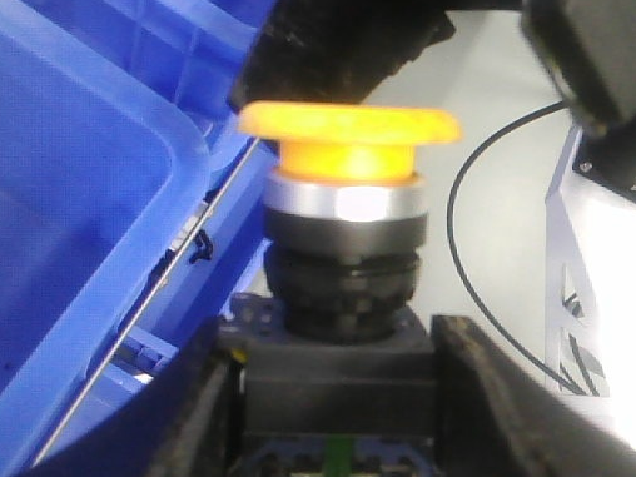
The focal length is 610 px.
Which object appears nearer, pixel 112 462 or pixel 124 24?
pixel 112 462

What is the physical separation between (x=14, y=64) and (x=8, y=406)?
13.6cm

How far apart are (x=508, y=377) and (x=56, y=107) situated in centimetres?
22.8

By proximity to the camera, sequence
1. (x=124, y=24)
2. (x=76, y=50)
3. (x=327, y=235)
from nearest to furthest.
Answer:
(x=327, y=235), (x=76, y=50), (x=124, y=24)

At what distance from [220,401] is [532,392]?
0.046 m

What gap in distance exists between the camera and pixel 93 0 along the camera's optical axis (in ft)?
0.917

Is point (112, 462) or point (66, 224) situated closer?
point (112, 462)

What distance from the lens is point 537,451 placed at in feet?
0.238

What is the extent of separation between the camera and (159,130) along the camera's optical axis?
23.6cm

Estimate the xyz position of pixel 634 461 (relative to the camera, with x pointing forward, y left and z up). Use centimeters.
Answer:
(7.0, -3.6, -2.5)

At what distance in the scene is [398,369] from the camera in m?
0.103

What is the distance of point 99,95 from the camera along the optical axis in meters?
0.235

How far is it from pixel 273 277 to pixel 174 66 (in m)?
0.217

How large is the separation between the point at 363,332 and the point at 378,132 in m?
0.036

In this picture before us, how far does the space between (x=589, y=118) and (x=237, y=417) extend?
2.94 inches

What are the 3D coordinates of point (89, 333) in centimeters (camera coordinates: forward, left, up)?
(20.1, 7.3, -3.0)

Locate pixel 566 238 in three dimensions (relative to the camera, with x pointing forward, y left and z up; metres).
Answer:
(0.476, -0.194, 0.000)

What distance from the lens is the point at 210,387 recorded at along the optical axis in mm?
92

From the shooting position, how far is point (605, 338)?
0.438m

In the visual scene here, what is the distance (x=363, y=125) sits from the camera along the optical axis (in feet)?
0.283

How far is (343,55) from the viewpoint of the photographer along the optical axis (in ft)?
0.480

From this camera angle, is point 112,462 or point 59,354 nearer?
point 112,462

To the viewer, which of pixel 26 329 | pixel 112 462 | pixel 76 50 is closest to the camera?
pixel 112 462
